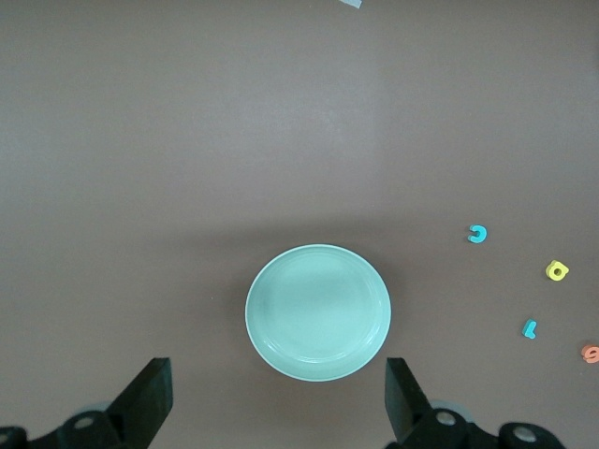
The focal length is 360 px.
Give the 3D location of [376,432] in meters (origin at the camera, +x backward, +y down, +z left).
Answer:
(-0.549, 0.312, -0.113)

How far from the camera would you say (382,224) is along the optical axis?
0.496m

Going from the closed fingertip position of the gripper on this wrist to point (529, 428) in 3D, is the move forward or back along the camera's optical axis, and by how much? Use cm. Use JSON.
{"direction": "back", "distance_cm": 6.9}

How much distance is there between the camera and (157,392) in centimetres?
13.6

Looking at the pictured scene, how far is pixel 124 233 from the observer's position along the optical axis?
1.614 feet

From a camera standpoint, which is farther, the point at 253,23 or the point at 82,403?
the point at 82,403

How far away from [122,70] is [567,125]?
586 millimetres

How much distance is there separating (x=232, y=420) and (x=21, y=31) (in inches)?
23.37

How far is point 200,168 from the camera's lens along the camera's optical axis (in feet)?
1.573

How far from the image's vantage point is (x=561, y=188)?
0.492 m

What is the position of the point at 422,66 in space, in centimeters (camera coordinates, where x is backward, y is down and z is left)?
(-46.3, -20.8, -15.4)

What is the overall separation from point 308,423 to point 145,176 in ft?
1.406

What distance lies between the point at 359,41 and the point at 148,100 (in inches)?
11.04

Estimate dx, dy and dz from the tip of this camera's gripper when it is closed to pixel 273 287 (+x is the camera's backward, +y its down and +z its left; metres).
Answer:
(-0.340, 0.020, 0.029)

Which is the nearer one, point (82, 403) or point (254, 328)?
point (254, 328)

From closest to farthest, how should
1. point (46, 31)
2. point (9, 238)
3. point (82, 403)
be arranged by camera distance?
1. point (46, 31)
2. point (9, 238)
3. point (82, 403)

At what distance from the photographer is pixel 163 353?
1.711 ft

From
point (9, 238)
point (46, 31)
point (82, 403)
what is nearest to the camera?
point (46, 31)

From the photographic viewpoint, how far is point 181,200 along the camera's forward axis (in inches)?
19.14

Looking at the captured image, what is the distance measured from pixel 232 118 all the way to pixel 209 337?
30.6 centimetres

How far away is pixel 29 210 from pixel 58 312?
14.7 cm

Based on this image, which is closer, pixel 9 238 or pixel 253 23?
pixel 253 23

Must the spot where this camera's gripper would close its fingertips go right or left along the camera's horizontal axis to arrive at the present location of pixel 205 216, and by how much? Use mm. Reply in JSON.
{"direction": "left", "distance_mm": 121}

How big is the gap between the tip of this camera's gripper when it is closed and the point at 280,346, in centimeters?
36.6

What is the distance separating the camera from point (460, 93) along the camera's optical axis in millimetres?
469

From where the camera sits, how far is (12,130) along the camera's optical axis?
18.38 inches

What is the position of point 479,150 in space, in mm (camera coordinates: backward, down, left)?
(-482, -105, -237)
